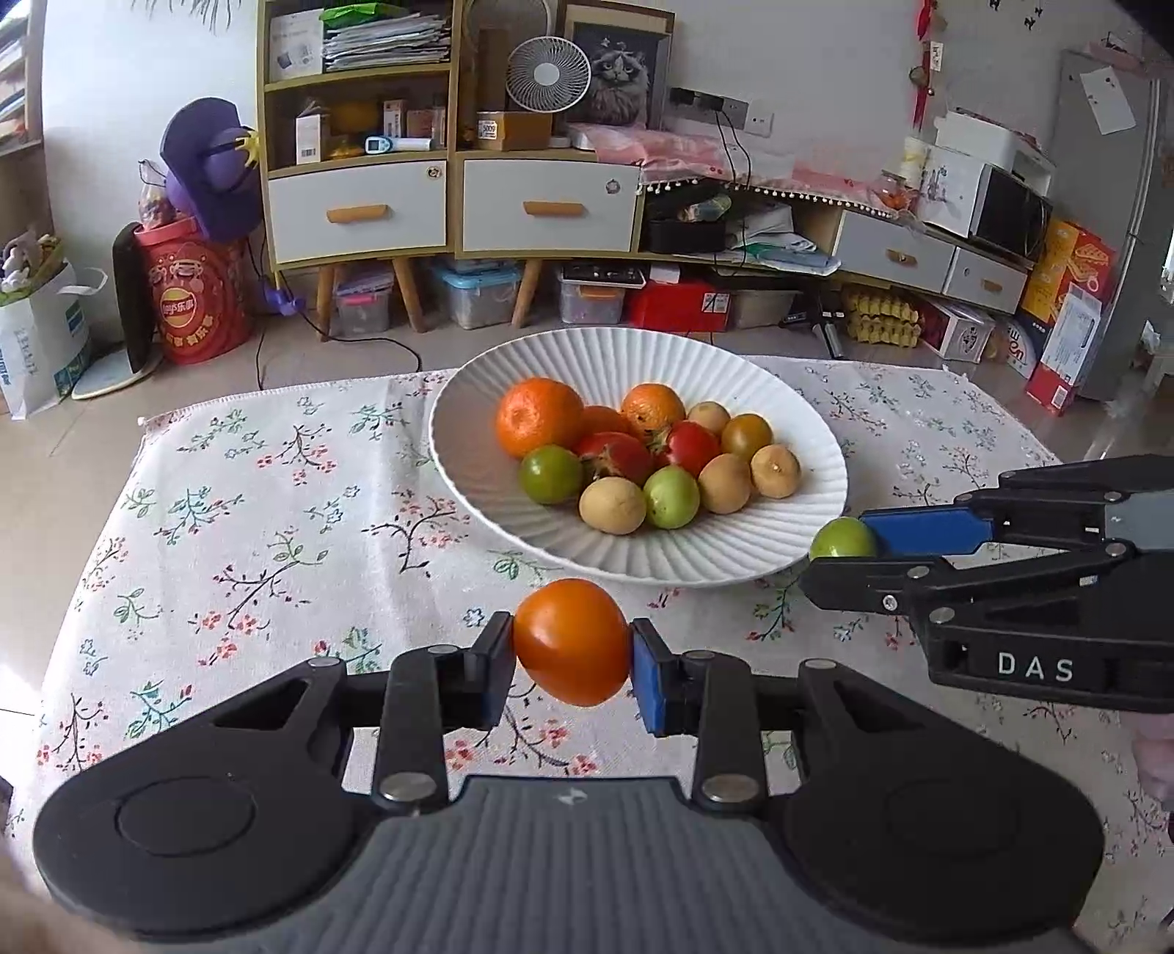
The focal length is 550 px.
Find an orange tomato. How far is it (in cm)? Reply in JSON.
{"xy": [571, 638], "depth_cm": 13.4}
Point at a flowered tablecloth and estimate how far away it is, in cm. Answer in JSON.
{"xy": [257, 513], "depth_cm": 25.2}
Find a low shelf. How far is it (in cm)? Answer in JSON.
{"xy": [918, 255], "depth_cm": 116.4}
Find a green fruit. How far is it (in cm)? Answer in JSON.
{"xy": [844, 537], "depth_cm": 16.9}
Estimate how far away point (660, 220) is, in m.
1.02
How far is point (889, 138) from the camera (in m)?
1.15
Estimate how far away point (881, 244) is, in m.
1.12
